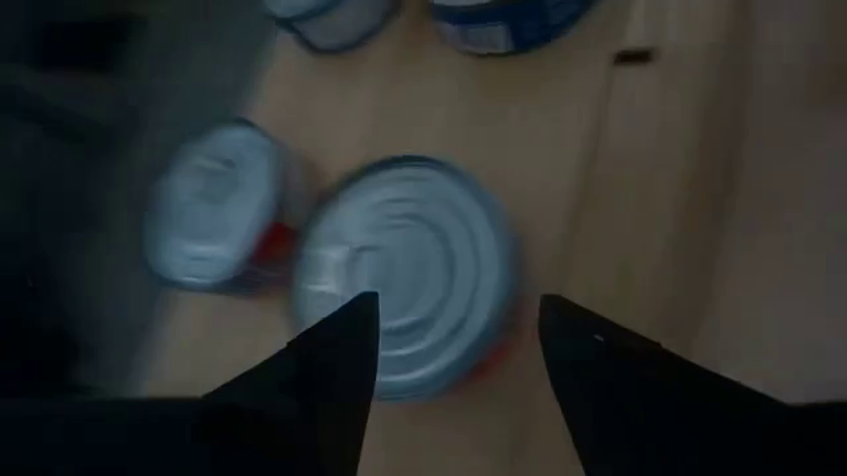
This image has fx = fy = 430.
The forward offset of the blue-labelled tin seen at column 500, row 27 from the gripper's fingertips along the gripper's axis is 0.094 metres.
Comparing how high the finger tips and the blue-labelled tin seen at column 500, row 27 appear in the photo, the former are lower.
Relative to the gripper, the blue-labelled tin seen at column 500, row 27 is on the right.
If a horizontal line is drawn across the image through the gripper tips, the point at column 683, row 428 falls below it.
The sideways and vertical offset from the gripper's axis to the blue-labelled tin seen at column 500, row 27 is 0.019 metres right and 0.078 metres up.
